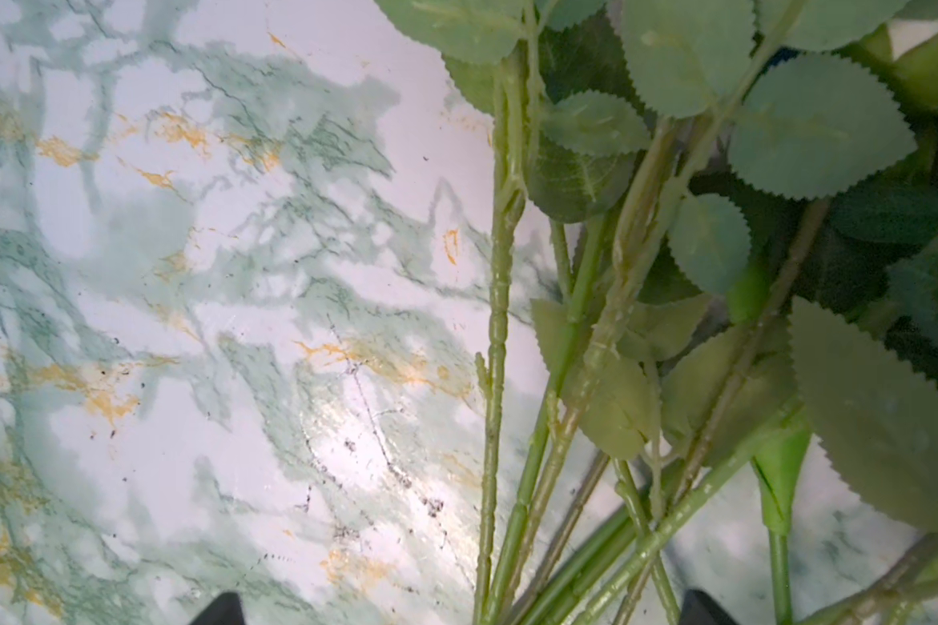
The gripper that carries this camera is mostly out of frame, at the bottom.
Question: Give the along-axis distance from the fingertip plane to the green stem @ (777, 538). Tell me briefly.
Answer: About 63 mm, forward only.

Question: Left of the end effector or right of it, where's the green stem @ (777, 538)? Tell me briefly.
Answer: The answer is right.

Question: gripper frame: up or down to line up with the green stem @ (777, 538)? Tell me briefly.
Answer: Move down.

